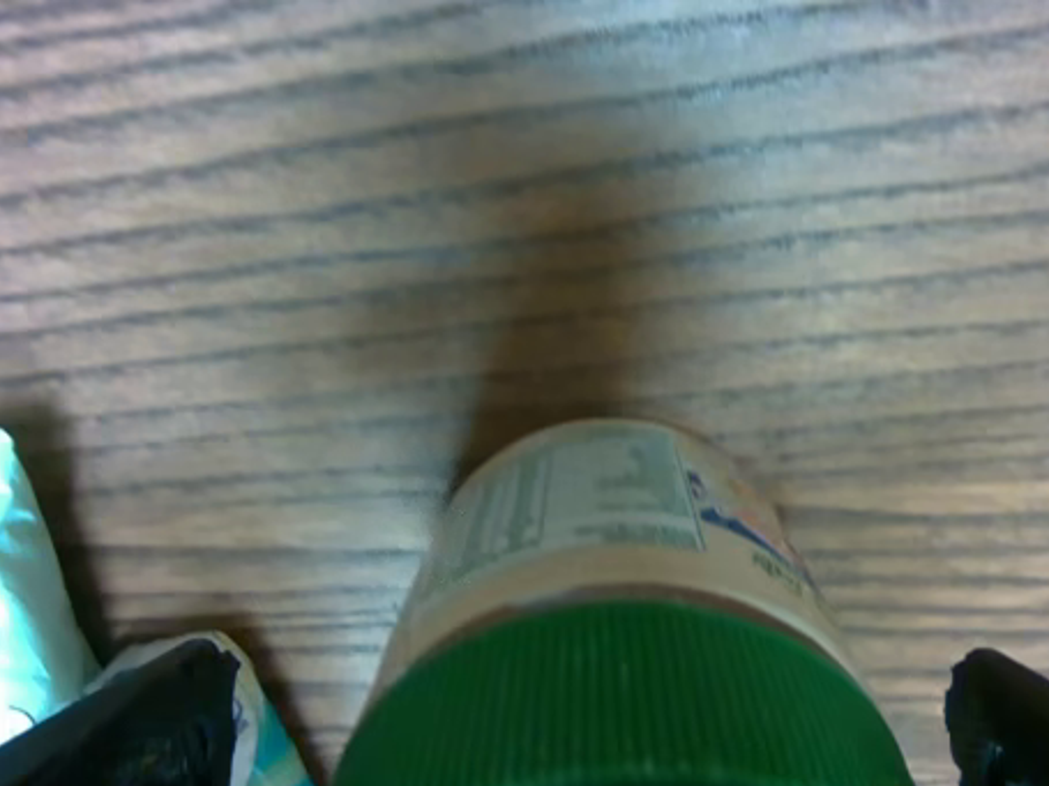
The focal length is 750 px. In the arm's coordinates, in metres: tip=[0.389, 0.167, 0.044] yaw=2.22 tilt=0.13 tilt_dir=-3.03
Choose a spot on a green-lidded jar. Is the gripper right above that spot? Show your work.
Green-lidded jar: pixel (621, 692)
Spot straight below the gripper: (594, 512)
Offset right in the picture ~ 0.000 m
Offset up in the picture ~ 0.018 m (measured in the arm's xy plane; from this camera angle, the point appears below the landing spot)
Picture right, in the arm's axes = (cos(yaw), sin(yaw)) = (cos(2.22), sin(2.22)) = (-0.605, 0.797)
Picture up, in the arm's axes = (-sin(yaw), cos(yaw)) = (-0.797, -0.605)
Move = offset right * picture right + offset up * picture up = 0.000 * (-0.605, 0.797) + 0.018 * (-0.797, -0.605) = (-0.014, -0.011) m
New position = tip + move = (0.389, 0.167) + (-0.014, -0.011) = (0.375, 0.156) m
Distance to move = sqrt((-0.014)**2 + (-0.011)**2) = 0.018 m
Lined up (within 0.02 m)? 0.018 < 0.02, so yes
